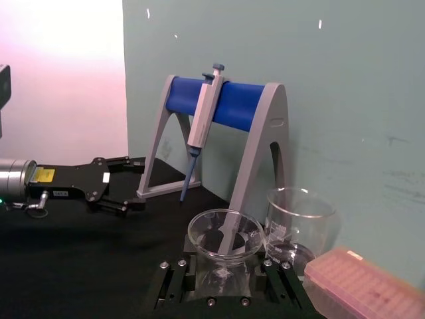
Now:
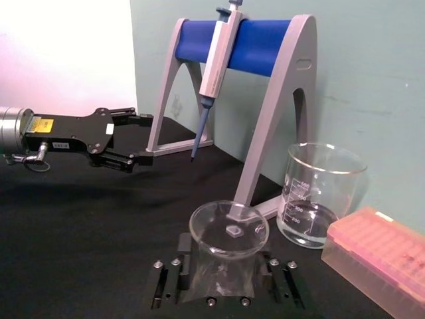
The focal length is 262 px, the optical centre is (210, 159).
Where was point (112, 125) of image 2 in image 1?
[108, 173]
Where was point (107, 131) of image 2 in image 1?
[104, 180]
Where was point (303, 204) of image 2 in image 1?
[284, 244]
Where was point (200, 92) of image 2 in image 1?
[189, 143]
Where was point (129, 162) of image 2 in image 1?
[124, 208]
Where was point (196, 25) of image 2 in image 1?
[185, 82]
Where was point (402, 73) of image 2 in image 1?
[358, 130]
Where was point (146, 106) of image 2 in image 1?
[137, 147]
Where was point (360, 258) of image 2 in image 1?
[334, 295]
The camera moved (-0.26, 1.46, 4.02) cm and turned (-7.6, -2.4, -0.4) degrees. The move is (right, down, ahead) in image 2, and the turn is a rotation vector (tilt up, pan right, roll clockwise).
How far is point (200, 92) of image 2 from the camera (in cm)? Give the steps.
Match in image 1: (189, 143)
Lens distortion: small
Without the rotation = (189, 143) rotated by (7.6, 2.4, 0.4) degrees = (200, 108)
Disparity in y = 108 - 92 = 16 px
Pixels from centre = 108 - 159 = -51 px
Depth = (focal length * move down - pixels from centre * move ahead) / disparity = (262 * 1.46 - (-51) * 4.02) / 16 = (382.52 - (-205.02)) / 16 = 587.54 / 16 = 36.7 cm
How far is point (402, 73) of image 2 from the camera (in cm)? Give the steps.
Match in image 1: (358, 130)
Lens distortion: small
Without the rotation = (358, 130) rotated by (7.6, 2.4, 0.4) degrees = (377, 94)
Disparity in x = 377 - 402 = -25 px
Pixels from centre = 377 - 210 = 167 px
Depth = (focal length * move right - pixels from centre * move ahead) / disparity = (262 * (-0.26) - 167 * 4.02) / (-25) = (-68.12 - 671.34) / (-25) = -739.46 / (-25) = 29.6 cm
